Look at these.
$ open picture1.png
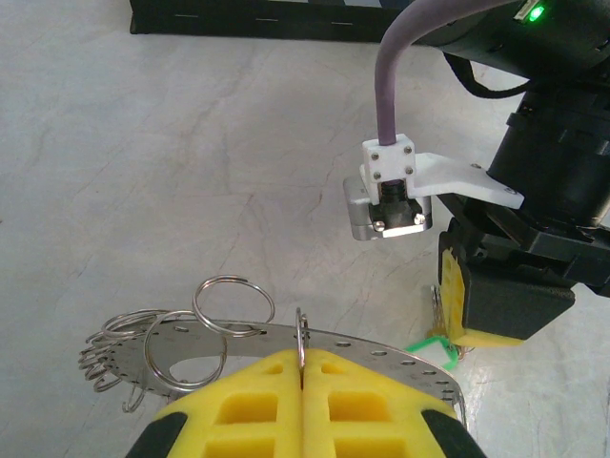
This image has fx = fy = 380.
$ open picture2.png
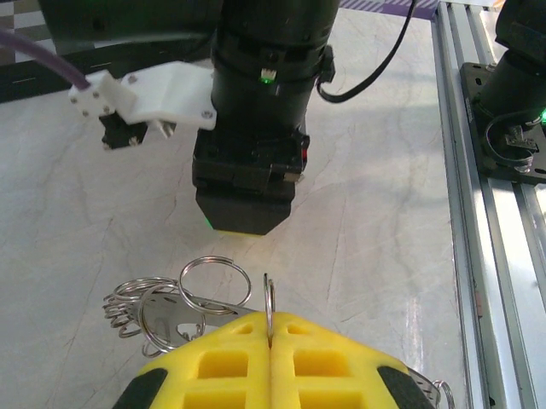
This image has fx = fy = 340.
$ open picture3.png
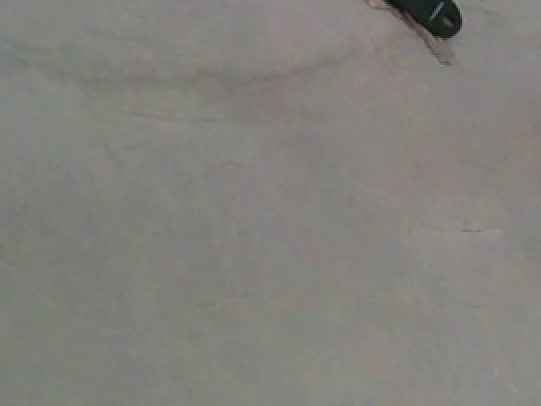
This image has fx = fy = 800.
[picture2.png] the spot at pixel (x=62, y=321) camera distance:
23 cm
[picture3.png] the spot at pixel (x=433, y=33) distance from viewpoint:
30 cm
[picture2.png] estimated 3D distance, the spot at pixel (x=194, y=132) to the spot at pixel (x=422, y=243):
24 cm
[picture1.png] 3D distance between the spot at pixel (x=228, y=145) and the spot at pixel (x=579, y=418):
31 cm
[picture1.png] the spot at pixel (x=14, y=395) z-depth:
20 cm
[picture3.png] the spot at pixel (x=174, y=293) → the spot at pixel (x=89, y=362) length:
3 cm
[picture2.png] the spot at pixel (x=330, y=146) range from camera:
34 cm
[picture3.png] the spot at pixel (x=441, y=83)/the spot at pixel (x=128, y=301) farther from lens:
the spot at pixel (x=441, y=83)
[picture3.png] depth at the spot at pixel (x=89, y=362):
21 cm
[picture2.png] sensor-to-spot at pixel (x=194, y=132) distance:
35 cm
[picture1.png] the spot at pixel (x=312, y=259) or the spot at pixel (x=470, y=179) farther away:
the spot at pixel (x=312, y=259)
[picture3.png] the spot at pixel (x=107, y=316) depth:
22 cm
